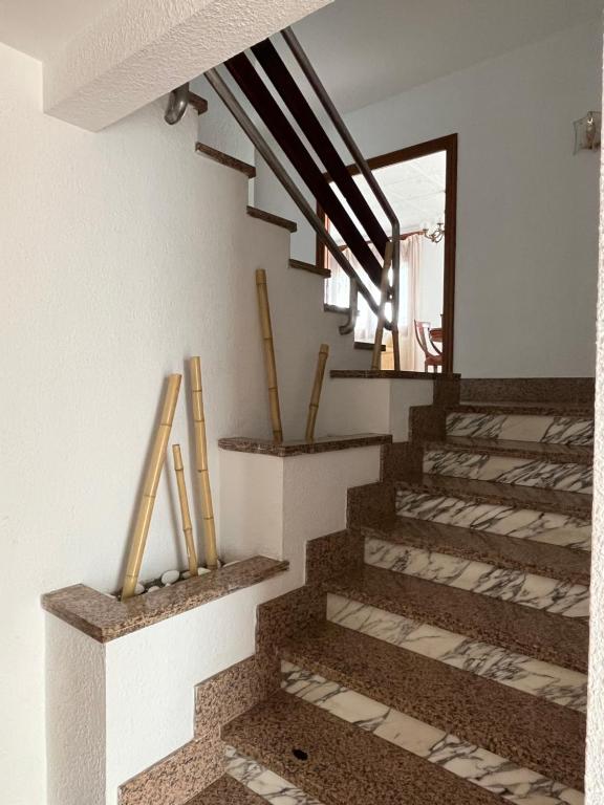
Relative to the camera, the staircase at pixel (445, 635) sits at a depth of 2.21 metres.
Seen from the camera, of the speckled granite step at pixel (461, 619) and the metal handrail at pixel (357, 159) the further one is the metal handrail.
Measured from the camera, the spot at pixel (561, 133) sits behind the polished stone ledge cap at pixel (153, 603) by 1.75 metres.
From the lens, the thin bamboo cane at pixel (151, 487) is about 2.19 metres away.
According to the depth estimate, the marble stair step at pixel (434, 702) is 1.98 metres from the camera.
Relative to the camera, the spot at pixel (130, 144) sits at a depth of 2.22 metres.
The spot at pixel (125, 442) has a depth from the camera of 2.24 metres.
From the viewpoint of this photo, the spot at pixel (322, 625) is 2.47 metres away.
